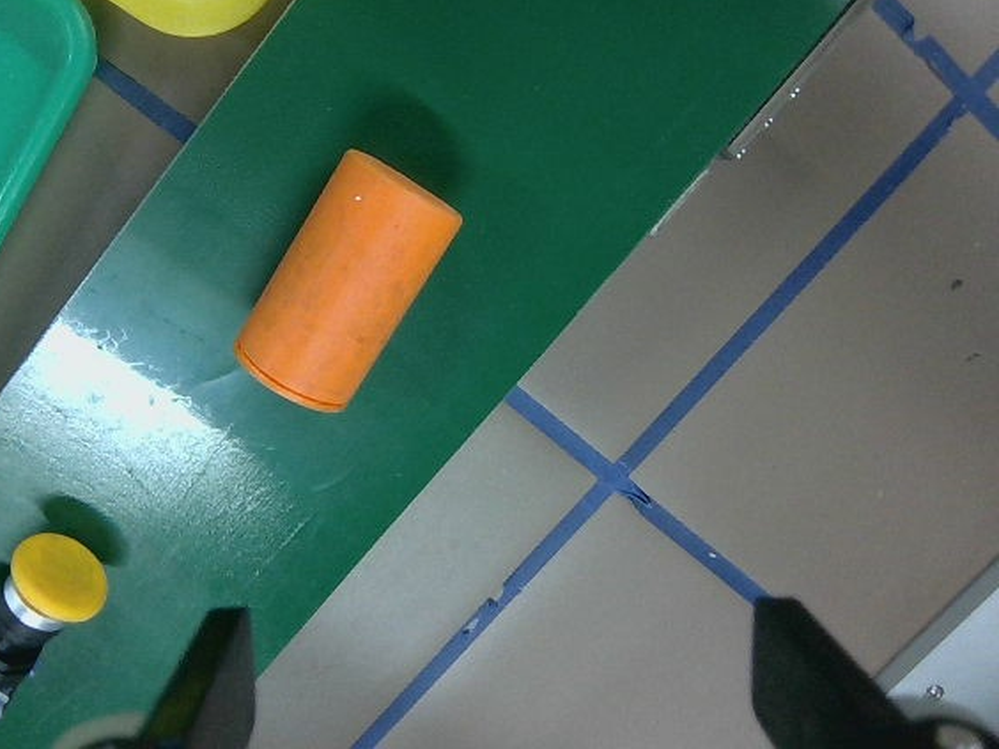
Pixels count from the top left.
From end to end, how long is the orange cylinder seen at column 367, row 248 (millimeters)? Maybe 85 millimeters.
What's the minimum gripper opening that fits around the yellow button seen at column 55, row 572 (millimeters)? Just about 39 millimeters.
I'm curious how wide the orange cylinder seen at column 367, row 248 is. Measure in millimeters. Roughly 45 millimeters.
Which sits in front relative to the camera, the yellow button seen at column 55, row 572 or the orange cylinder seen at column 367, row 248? The orange cylinder, by the look of it.
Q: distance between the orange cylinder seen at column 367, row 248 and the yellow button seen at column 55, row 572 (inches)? I'd say 7.0 inches.
